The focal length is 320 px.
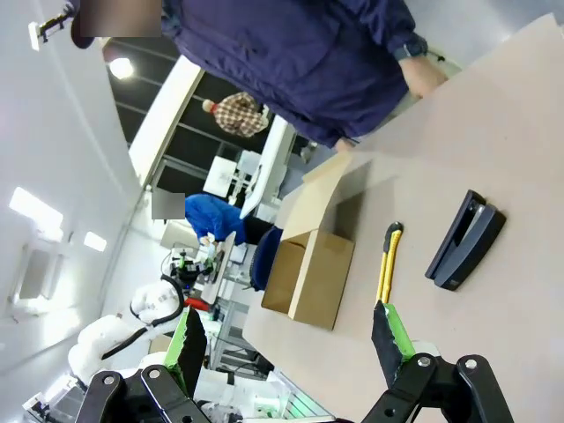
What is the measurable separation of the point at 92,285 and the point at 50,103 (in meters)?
3.553

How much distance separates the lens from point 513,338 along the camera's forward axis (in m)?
0.243

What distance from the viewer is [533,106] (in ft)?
0.959

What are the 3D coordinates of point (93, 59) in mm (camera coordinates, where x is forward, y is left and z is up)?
(2371, 1758, 1488)

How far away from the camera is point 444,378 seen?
0.096 metres

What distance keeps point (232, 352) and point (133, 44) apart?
592.5 centimetres

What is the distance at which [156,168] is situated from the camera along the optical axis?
6.272m

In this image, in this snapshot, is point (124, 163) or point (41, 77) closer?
point (41, 77)

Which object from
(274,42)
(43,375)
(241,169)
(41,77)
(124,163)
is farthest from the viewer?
(241,169)

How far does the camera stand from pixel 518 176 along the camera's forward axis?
30.1 centimetres

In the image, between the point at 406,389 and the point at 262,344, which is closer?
the point at 406,389

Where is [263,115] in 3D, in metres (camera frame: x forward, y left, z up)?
(4.248, 0.257, 1.427)

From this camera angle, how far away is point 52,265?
2.853 meters

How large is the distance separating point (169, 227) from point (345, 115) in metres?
5.939

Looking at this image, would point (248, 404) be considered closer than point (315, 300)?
No

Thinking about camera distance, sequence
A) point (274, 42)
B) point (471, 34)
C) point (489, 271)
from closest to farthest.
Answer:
1. point (489, 271)
2. point (274, 42)
3. point (471, 34)

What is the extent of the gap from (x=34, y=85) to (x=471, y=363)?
2638mm

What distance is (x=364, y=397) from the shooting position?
423 mm

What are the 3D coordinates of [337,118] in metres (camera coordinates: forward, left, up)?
(0.789, -0.141, 0.258)

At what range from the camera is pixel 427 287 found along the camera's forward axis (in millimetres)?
397

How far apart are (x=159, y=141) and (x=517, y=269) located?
6.701 m

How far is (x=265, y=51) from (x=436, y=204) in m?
0.499

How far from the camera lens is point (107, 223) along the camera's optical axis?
4.582 meters
